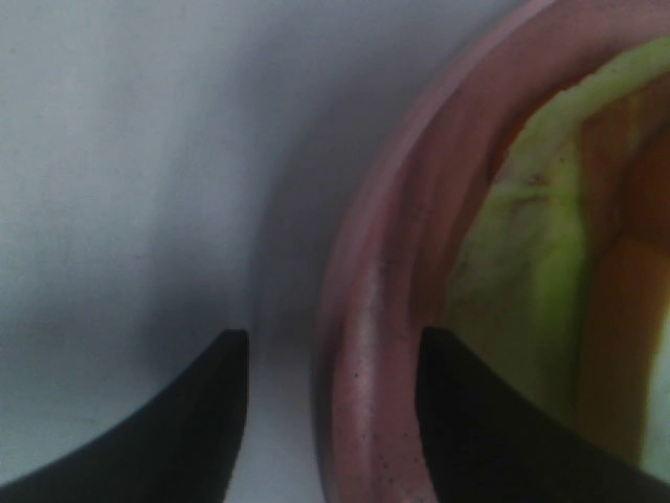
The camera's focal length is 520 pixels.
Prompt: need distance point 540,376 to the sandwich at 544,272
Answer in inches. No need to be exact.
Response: 1 inch

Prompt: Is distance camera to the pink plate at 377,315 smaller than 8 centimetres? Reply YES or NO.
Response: NO

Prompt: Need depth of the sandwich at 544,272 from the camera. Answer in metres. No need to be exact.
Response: 0.13 metres

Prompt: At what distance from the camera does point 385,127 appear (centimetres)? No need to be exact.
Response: 14 centimetres

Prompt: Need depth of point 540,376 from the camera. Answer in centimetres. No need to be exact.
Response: 13 centimetres

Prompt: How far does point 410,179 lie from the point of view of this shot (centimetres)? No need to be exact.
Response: 13 centimetres

